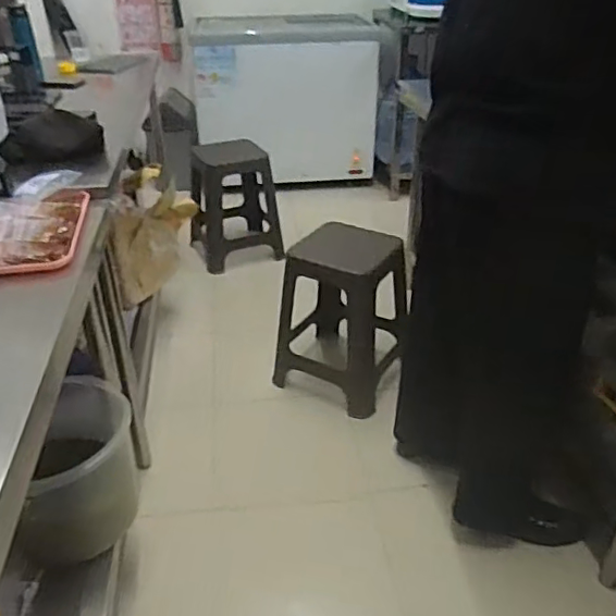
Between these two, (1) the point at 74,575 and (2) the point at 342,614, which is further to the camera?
(2) the point at 342,614

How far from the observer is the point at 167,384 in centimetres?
180.2

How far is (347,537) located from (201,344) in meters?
0.896

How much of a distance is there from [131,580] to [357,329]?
2.773ft

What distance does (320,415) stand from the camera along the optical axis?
184.1 cm

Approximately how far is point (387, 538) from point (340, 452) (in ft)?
1.132

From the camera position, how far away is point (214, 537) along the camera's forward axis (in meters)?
1.494

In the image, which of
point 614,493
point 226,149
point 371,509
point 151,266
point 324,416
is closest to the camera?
point 614,493

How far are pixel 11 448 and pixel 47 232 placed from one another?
50.0 cm

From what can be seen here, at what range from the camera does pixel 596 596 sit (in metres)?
1.344

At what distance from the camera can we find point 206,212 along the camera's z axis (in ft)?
8.308

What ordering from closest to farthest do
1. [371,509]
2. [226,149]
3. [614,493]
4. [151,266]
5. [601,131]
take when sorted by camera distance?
[601,131], [614,493], [371,509], [151,266], [226,149]

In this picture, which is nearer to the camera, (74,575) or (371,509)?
(74,575)

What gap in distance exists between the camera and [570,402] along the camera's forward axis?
1340 mm

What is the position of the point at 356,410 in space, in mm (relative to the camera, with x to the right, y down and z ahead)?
(145, 307, 1821)

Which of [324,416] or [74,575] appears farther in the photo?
[324,416]

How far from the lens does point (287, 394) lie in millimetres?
1906

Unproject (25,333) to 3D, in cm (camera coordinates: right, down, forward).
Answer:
(-38.1, 3.4, 82.2)

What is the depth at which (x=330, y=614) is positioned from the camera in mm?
1334

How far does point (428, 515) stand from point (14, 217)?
1.090m

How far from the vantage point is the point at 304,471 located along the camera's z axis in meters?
1.680

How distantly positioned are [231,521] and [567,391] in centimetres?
86.6

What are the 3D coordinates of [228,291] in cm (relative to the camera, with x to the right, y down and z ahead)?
(-35.6, -7.5, 271.5)
